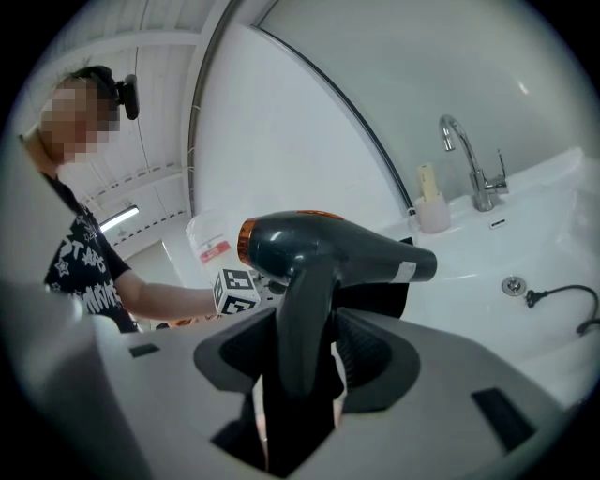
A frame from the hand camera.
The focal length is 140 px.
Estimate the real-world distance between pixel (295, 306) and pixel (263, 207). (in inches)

Approx. 36.4 in

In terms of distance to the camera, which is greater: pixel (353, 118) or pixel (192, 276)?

Pixel (192, 276)

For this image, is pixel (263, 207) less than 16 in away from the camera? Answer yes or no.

No

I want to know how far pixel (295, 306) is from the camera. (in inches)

Approx. 3.7 in

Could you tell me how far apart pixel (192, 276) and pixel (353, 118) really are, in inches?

Approx. 143.8 in

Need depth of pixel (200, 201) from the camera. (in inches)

Approx. 84.5 in

